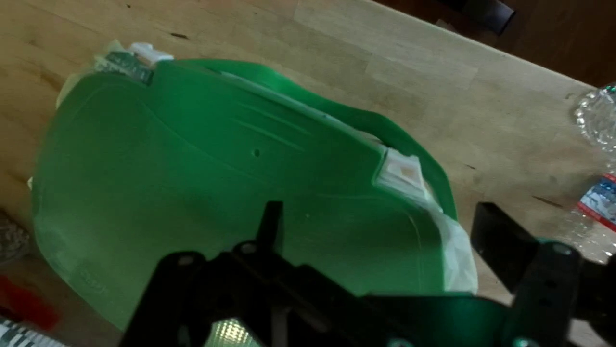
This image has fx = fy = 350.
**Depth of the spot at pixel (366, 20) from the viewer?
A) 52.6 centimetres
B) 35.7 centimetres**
B

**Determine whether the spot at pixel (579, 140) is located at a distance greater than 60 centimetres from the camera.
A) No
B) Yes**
A

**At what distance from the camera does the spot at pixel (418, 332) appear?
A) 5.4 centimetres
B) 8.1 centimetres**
B

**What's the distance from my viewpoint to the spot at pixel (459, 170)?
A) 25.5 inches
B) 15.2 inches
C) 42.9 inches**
B

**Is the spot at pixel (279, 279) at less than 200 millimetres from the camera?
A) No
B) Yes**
B

